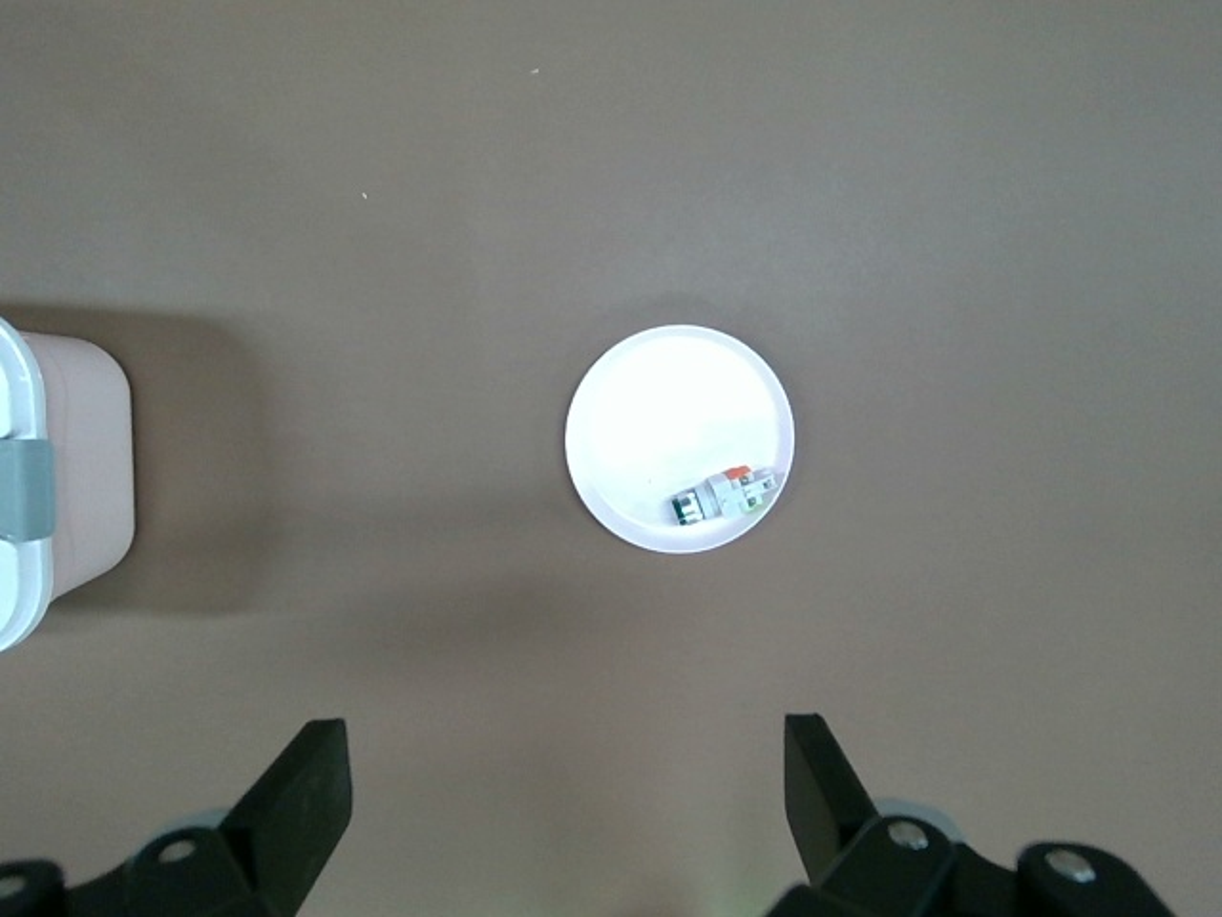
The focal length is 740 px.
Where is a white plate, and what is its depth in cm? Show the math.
Pixel: (680, 405)
Endpoints: (679, 325), (679, 553)
Apparent size = 553 - 325 = 228 px
True size: about 18.5 cm
Distance = focal length * true size / apparent size = 740 * 18.5 / 228 = 60.0 cm
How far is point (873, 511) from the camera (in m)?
0.623
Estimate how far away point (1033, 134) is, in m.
0.587
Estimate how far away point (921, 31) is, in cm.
57.8
